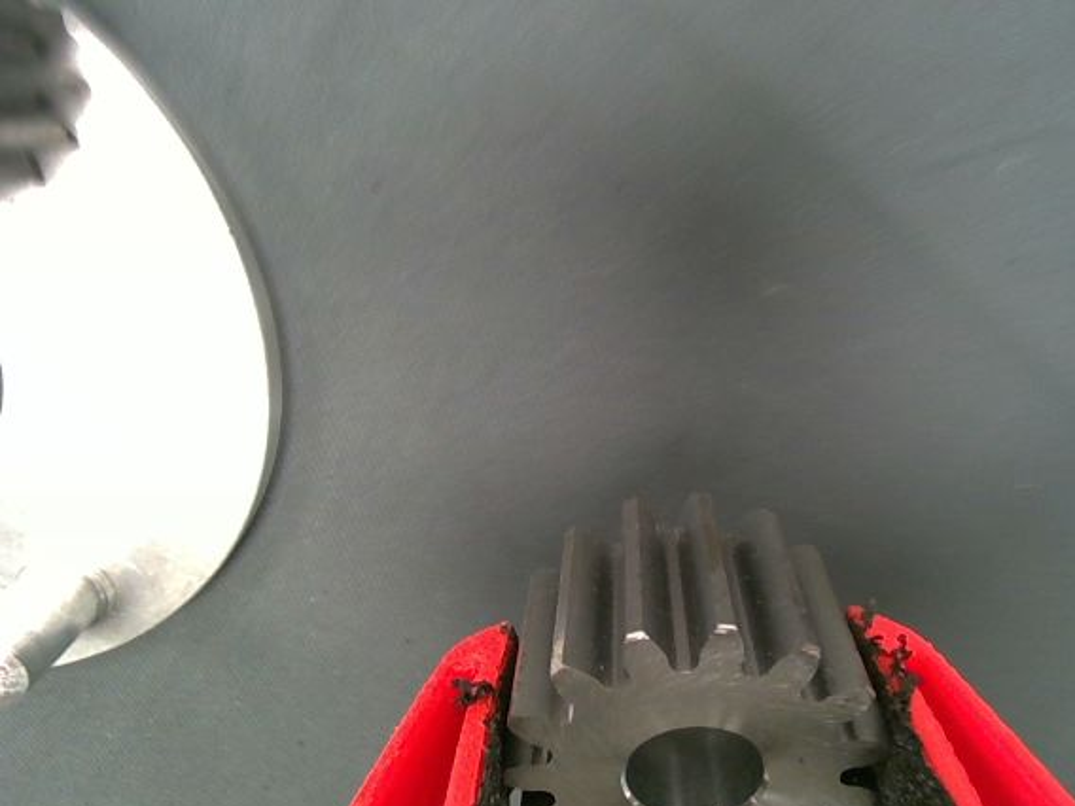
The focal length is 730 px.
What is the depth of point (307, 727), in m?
0.173
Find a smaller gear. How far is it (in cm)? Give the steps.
Position in the image: (691, 738)
Edges: (513, 690), (871, 690)
Span in the image = 871 − 513 = 358 px
Actual span ≈ 3.7 cm
Depth = focal length × actual span / span in the image = 730 × 3.7 / 358 = 7.5 cm
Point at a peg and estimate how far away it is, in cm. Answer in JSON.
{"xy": [59, 625], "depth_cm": 13.3}
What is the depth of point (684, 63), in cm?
12.1
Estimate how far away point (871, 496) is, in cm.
15.9
